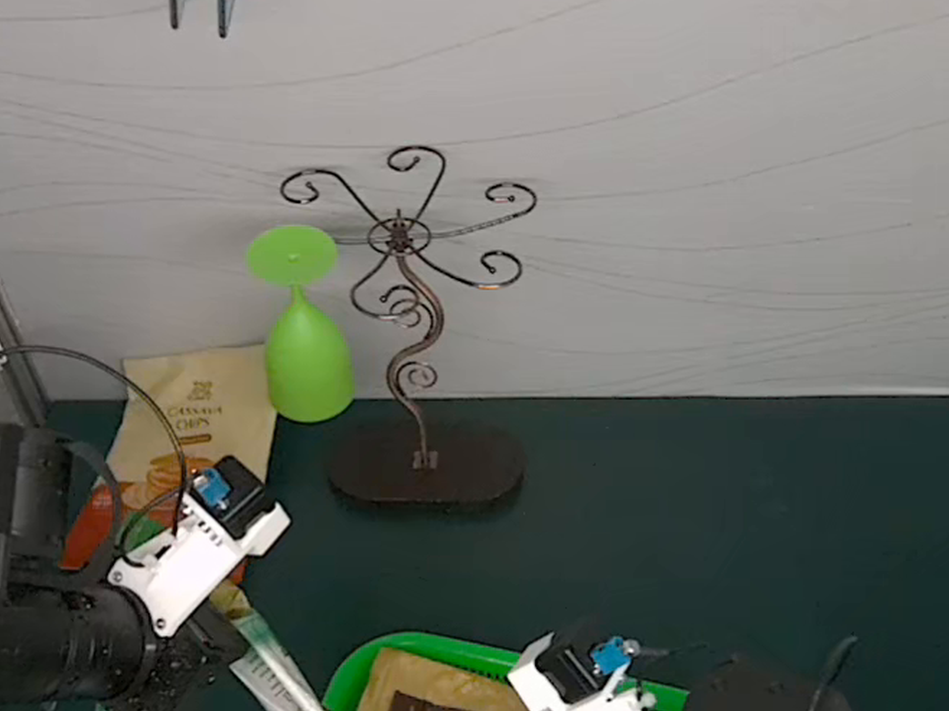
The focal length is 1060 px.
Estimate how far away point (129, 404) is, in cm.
122.4
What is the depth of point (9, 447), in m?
0.46
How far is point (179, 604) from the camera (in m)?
0.54
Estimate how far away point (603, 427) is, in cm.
122.6
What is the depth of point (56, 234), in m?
1.08
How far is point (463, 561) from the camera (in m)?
1.13
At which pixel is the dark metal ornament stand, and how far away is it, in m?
(418, 463), 1.167 m
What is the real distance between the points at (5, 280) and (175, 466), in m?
0.26
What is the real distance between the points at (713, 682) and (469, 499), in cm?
66.8
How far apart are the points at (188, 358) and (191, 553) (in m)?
0.71
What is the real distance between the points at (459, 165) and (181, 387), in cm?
41.8
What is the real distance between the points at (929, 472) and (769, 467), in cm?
18.5
